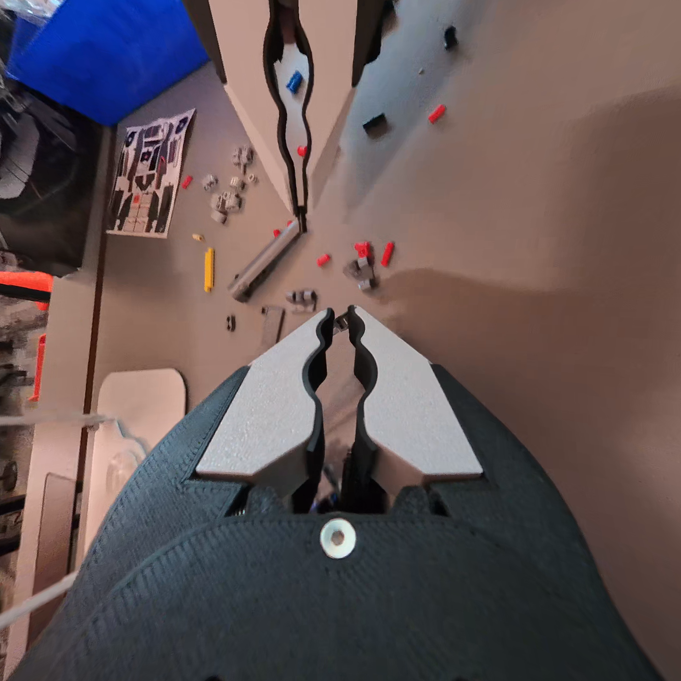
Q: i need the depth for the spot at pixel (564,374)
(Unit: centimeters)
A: 14.2
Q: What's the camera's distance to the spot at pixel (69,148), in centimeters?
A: 41.3
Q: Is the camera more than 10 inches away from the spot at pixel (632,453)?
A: no
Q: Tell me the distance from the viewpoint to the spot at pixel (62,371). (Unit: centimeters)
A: 41.9
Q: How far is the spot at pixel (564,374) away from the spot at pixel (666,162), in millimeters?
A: 107
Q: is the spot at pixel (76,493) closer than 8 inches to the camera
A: no
